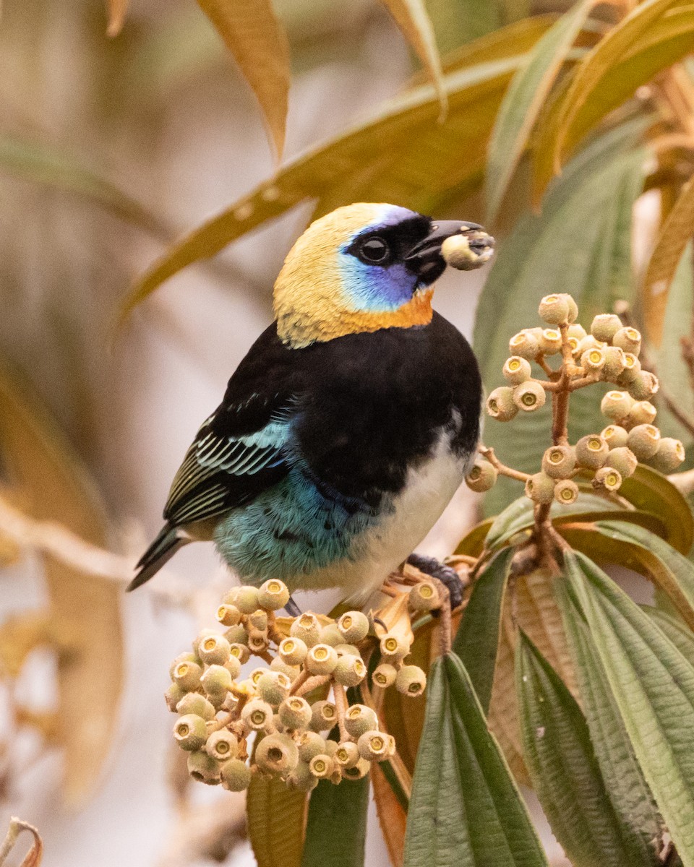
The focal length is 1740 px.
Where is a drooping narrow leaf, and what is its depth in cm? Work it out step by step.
Position in the image: (365, 165)
Edges: (126, 298), (517, 65)
Size in pixels = √((517 - 126)² + (298 - 65)²) = 455 px
Physical size ≈ 12.0 cm
Distance from the camera = focal length × physical size / size in pixels = 1740 × 12.0 / 455 = 45.9 cm
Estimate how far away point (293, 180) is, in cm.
45.0
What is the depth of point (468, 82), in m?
0.452
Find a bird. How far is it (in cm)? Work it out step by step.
Position in the image: (335, 415)
Edges: (259, 584), (426, 217)
Size in pixels = √((426 - 259)² + (584 - 217)²) = 403 px
Physical size ≈ 9.0 cm
Distance from the camera = focal length × physical size / size in pixels = 1740 × 9.0 / 403 = 38.9 cm
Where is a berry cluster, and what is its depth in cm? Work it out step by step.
Position in the image: (285, 688)
Edges: (173, 730), (439, 605)
Size in pixels = √((439 - 173)² + (730 - 605)²) = 294 px
Physical size ≈ 5.3 cm
Distance from the camera = focal length × physical size / size in pixels = 1740 × 5.3 / 294 = 31.4 cm
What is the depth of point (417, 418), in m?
0.381
